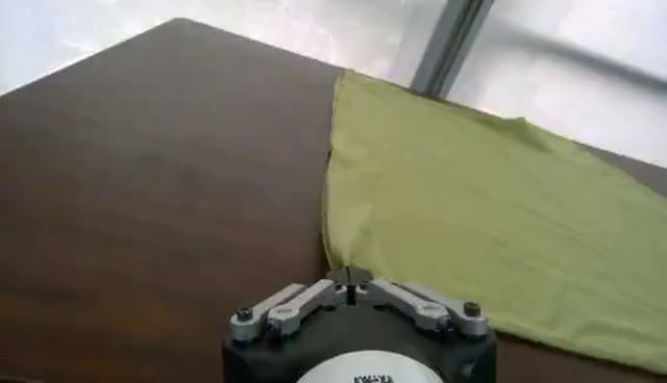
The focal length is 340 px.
Q1. Tell me the distance from the viewpoint to pixel 54,256.
A1. 22.6 cm

Q2. What's the z-distance of pixel 65,240 from the camera?
A2. 23.7 cm

Q3. Guess how far pixel 519,292 is from the lens.
A3. 31.6 cm

Q4. Pixel 507,257 vs pixel 99,368, which is nearer the lens?
A4. pixel 99,368

